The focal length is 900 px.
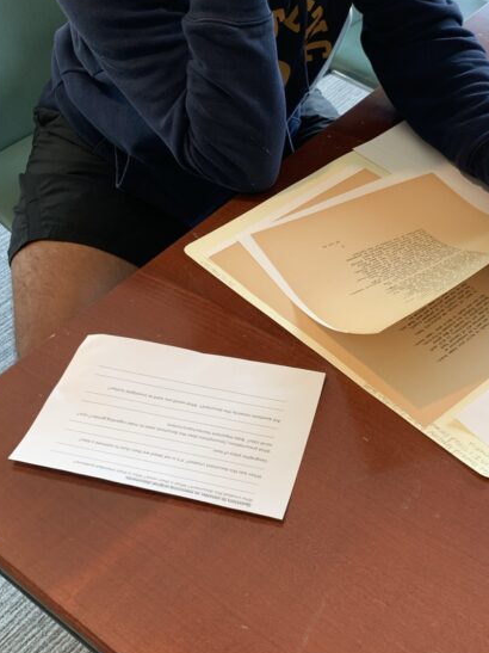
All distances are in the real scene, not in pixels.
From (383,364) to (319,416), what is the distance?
81mm

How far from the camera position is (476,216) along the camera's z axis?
0.92m

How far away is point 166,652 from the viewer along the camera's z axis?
2.07ft

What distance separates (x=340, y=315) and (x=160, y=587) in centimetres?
28

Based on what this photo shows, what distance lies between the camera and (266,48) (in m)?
0.93

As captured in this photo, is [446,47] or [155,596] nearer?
[155,596]

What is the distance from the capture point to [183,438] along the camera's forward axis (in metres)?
0.75

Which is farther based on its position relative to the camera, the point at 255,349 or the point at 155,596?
the point at 255,349

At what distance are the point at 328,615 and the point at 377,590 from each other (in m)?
0.04

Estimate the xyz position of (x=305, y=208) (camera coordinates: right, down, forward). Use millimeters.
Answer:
(65, -124, 942)

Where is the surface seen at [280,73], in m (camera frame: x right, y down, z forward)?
(0.04, -0.31, 1.08)

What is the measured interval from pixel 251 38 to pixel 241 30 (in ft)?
0.05

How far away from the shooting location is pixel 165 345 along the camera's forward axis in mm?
819

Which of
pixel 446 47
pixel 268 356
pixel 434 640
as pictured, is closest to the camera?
pixel 434 640

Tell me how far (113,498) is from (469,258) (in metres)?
0.39

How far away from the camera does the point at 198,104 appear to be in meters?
0.95

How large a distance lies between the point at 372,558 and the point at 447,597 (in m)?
0.06

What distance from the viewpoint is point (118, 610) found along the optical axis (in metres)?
0.65

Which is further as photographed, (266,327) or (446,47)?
(446,47)

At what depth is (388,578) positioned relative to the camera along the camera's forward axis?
0.66 m

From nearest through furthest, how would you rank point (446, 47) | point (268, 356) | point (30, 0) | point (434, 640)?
point (434, 640) → point (268, 356) → point (446, 47) → point (30, 0)

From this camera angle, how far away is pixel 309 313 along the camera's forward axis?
0.80 m

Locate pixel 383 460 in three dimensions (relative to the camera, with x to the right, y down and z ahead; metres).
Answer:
(0.11, 0.10, 0.73)
